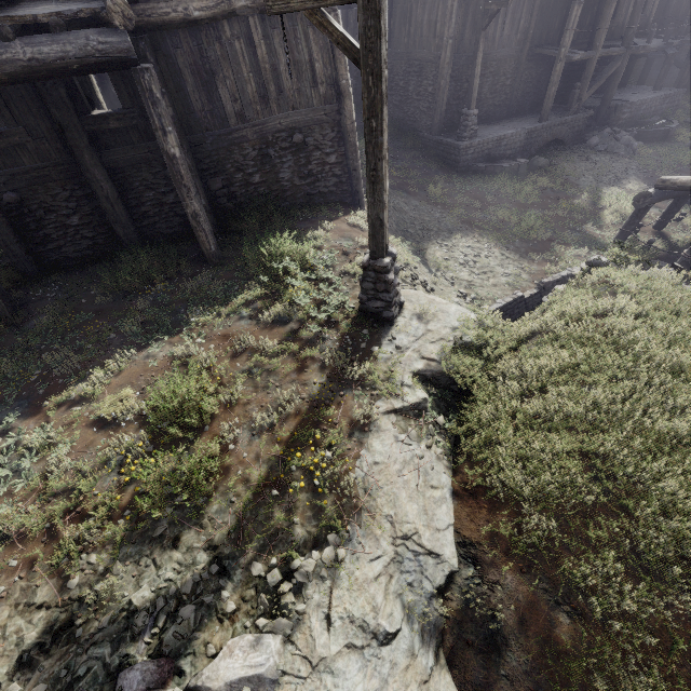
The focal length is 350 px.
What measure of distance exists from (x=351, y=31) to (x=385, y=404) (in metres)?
20.5

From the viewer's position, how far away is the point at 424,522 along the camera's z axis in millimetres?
4234

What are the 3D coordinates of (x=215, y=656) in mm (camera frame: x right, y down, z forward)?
(-1264, 3025, 3355)

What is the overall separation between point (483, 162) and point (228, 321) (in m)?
15.9

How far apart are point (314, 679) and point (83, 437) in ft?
15.1

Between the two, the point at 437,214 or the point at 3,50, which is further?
the point at 437,214

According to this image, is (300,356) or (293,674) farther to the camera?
(300,356)

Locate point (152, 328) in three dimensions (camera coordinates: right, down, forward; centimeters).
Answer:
(-392, -34, 703)

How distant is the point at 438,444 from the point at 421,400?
0.71 meters

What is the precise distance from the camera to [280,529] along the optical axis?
415 cm

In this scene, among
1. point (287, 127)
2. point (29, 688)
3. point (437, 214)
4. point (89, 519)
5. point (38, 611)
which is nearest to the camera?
point (29, 688)

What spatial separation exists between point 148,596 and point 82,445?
2663mm

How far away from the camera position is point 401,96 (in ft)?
61.5

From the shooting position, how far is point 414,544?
4051 mm

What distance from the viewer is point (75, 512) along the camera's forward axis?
175 inches

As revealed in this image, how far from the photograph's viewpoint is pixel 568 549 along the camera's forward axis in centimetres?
373

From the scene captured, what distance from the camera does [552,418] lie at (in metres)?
4.75

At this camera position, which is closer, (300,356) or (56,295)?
(300,356)

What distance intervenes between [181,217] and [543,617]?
1143cm

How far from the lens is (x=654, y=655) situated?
3104 millimetres

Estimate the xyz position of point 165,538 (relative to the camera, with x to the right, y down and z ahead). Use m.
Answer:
(-2.15, 2.31, 4.14)

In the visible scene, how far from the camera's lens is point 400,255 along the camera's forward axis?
10.3 meters

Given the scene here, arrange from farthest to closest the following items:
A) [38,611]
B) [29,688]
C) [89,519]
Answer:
[89,519] → [38,611] → [29,688]
